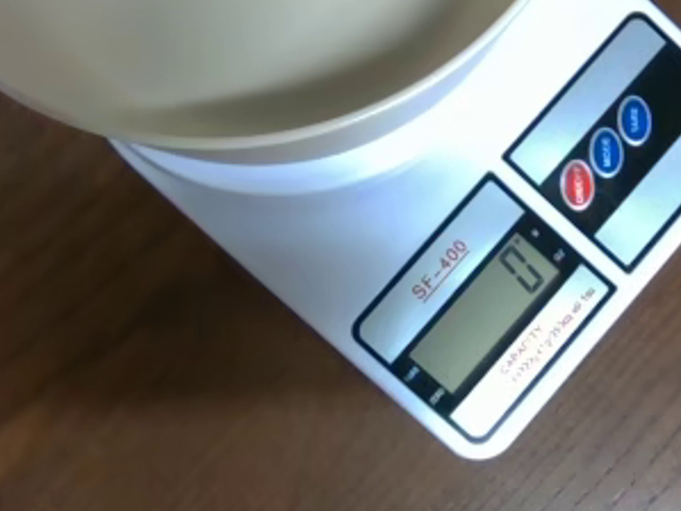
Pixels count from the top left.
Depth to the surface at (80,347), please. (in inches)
10 inches
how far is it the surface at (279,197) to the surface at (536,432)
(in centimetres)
11 centimetres
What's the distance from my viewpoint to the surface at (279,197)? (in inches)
9 inches
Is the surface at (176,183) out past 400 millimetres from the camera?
nope
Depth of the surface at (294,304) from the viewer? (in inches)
9 inches
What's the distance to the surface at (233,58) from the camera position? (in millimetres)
226 millimetres
